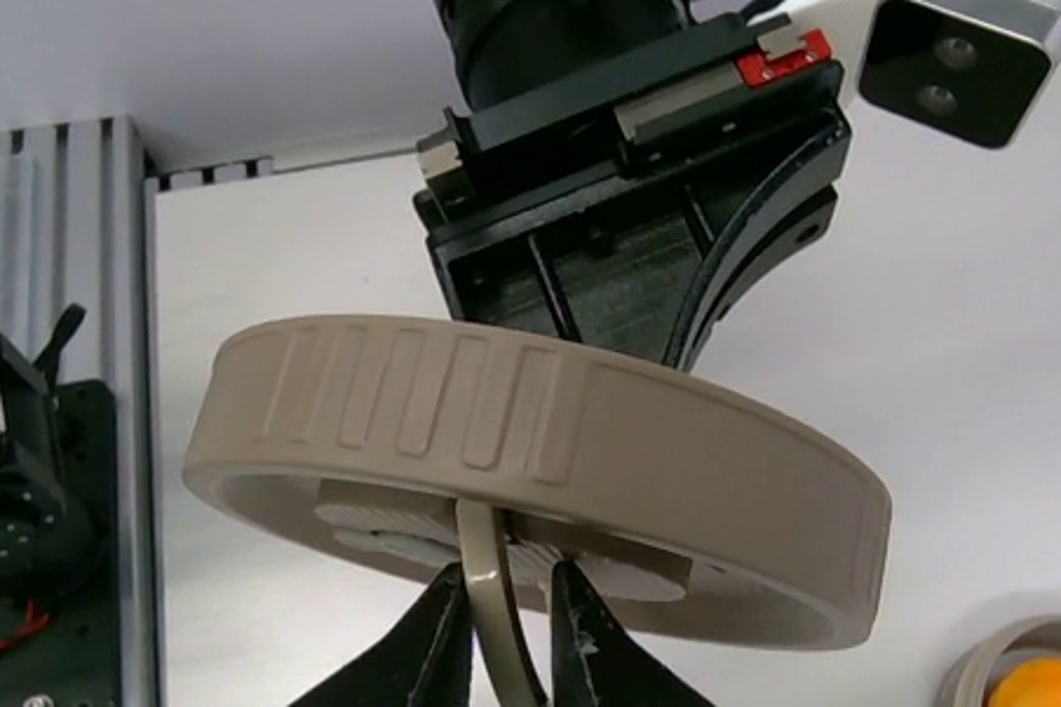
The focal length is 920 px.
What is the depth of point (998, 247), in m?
0.565
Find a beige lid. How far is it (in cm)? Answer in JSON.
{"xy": [721, 524], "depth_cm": 11.6}
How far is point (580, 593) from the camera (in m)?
0.128
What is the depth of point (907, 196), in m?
0.582
